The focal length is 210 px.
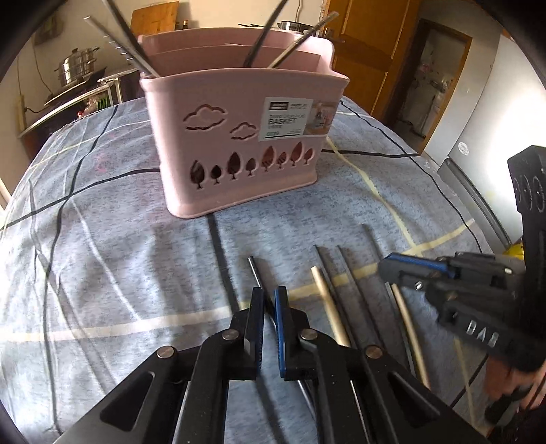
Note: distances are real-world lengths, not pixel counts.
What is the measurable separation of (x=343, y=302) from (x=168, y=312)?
11.5cm

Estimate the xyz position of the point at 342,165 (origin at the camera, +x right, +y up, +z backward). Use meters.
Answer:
(0.085, 0.087, -0.227)

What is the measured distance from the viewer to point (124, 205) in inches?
6.04

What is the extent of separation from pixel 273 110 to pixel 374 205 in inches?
5.37

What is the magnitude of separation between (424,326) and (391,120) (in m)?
3.45

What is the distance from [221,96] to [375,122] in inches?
15.98

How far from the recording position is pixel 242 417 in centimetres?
8.5

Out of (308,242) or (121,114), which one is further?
(121,114)

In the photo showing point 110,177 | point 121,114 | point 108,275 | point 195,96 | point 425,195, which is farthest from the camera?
point 121,114

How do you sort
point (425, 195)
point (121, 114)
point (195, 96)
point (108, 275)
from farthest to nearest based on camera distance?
point (121, 114), point (425, 195), point (108, 275), point (195, 96)

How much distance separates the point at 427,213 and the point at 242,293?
0.23m

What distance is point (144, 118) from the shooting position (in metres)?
0.25

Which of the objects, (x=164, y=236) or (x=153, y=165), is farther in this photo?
(x=153, y=165)

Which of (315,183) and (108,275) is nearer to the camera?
(108,275)

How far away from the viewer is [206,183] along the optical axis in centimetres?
14.8

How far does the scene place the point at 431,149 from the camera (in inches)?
75.72

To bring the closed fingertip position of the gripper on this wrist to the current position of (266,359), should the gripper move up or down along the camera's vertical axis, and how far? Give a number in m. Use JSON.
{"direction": "down", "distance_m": 0.035}

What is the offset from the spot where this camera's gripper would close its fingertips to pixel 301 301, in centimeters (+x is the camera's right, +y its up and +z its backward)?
(2.0, -0.6, -0.1)

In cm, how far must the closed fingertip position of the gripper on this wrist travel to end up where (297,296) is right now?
1.8

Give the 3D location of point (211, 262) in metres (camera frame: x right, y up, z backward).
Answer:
(-0.040, -0.016, -0.138)

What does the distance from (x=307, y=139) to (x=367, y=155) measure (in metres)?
0.15

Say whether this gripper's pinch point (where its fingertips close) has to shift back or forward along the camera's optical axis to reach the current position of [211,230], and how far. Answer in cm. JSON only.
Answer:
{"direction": "forward", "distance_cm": 2.1}

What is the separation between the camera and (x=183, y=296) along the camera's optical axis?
0.396ft

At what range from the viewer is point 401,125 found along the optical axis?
249.6cm

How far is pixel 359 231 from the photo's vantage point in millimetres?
172

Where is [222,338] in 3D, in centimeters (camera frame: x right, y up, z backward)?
(-1.9, -4.0, -7.6)

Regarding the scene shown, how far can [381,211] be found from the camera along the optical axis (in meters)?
0.19
